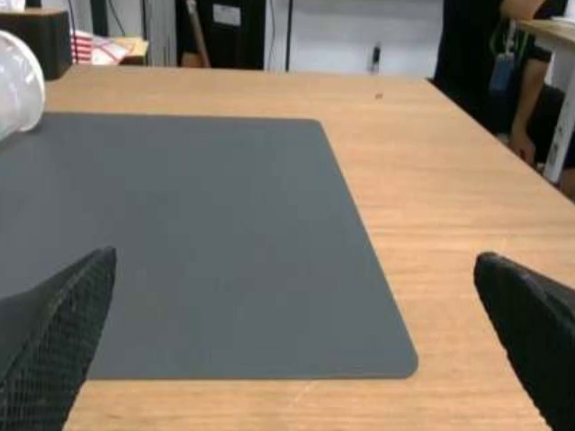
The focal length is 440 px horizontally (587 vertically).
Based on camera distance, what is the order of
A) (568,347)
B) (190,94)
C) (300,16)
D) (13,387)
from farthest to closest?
(300,16) > (190,94) > (568,347) > (13,387)

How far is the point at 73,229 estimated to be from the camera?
35.1 centimetres

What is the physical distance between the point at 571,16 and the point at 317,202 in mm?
1552

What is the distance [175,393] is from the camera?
23.3 cm

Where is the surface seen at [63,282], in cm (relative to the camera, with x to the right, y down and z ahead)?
(-4.9, 1.1, 9.2)

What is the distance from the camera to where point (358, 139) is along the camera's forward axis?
0.55 metres

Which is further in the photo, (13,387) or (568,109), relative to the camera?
(568,109)

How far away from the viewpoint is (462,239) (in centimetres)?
38.1

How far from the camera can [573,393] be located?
88mm

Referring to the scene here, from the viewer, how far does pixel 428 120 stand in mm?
636

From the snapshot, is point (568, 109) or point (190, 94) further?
point (568, 109)

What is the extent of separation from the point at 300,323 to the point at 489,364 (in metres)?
0.12

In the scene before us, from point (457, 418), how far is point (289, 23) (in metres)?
2.53

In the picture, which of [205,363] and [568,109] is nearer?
[205,363]

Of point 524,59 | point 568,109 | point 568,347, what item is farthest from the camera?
point 524,59

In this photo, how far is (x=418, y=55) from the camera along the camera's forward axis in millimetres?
2991

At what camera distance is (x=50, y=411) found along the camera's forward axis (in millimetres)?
81

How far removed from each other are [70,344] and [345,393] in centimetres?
18.1

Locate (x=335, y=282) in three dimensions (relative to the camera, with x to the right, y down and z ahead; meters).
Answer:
(0.034, 0.037, 0.320)

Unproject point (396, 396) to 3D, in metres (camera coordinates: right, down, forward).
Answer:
(0.060, 0.076, 0.244)

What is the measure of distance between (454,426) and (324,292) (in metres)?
0.11

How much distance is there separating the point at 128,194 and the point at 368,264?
0.742 ft

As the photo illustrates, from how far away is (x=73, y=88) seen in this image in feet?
2.15
